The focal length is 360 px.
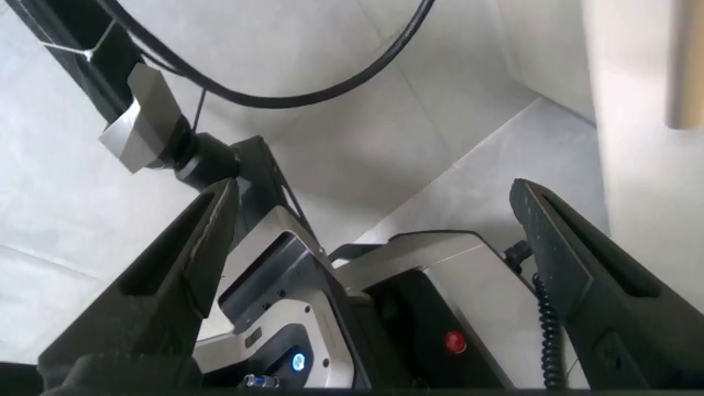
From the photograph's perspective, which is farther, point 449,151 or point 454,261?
point 449,151

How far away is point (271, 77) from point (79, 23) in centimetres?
33.2

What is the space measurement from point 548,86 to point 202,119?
2.449ft

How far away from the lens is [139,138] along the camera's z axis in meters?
0.452

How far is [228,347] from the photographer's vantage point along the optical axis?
408 mm

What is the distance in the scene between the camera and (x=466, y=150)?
3.059ft

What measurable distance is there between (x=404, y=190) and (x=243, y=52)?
0.527 metres

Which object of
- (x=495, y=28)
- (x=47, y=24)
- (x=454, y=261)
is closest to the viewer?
(x=47, y=24)

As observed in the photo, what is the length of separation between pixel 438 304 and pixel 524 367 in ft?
0.466

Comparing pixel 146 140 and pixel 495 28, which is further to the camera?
pixel 495 28

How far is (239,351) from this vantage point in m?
0.404

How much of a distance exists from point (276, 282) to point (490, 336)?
29.9cm

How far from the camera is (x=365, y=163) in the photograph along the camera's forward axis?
2.841ft

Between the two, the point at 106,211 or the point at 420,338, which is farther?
the point at 106,211

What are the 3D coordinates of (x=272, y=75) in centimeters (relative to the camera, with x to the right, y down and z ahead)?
(-14.6, -22.7, 67.1)

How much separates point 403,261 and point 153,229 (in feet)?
1.692

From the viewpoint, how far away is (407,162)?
903 millimetres

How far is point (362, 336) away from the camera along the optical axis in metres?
0.371

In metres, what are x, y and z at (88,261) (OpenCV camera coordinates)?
(-0.547, 0.135, 0.745)

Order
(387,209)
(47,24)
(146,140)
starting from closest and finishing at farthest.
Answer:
(47,24) < (146,140) < (387,209)

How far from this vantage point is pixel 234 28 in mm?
607

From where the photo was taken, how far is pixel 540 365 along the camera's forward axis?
0.443 meters

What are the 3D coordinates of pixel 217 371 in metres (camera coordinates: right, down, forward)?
(-0.145, 0.189, 0.388)
